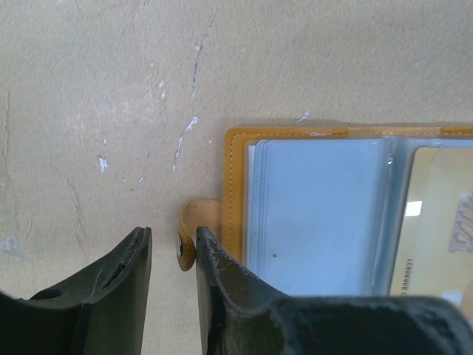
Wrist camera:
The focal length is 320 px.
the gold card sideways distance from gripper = right: 5.6 inches
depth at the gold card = 6.4 inches
